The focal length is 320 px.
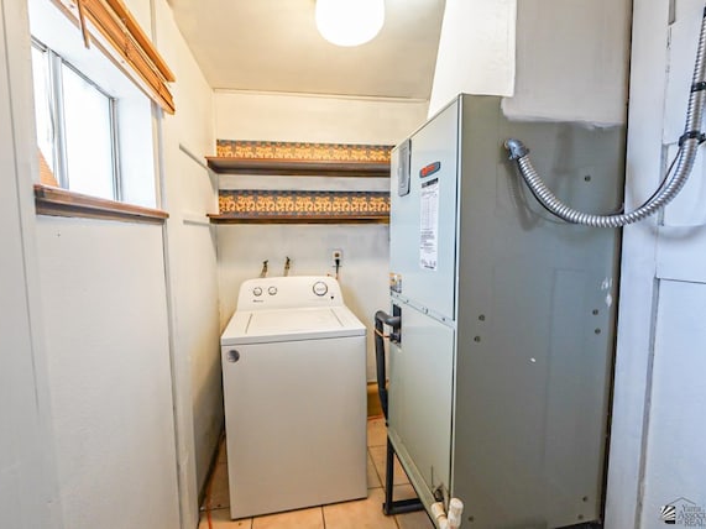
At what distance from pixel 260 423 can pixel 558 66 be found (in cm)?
179

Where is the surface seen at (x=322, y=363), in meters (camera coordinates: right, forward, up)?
(-0.16, 1.59, -0.50)

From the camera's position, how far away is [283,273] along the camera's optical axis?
7.46ft

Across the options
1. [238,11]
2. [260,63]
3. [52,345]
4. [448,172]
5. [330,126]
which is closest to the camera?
[52,345]

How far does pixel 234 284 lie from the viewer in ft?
7.26

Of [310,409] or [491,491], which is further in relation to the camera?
[310,409]

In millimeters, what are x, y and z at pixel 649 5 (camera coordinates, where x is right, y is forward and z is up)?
(757, 853, 665)

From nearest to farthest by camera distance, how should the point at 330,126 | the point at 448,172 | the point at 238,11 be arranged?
the point at 448,172 < the point at 238,11 < the point at 330,126

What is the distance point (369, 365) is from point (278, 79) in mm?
2105

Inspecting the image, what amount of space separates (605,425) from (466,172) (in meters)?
0.89

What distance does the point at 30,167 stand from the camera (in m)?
0.57

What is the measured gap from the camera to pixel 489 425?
0.94m

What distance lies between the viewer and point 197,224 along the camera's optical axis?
67.3 inches

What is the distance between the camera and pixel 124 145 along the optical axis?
114 cm

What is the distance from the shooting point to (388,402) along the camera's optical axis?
5.07 feet

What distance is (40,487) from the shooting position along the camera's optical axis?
0.56 metres

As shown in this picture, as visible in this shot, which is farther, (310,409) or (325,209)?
(325,209)

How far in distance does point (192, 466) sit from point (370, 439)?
3.91ft

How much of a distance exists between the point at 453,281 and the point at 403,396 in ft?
2.20

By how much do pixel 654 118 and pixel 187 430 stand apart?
6.40 feet

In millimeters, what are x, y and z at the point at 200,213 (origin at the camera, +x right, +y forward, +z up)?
(-881, 1777, 295)

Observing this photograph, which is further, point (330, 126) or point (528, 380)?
point (330, 126)

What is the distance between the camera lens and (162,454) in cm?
113
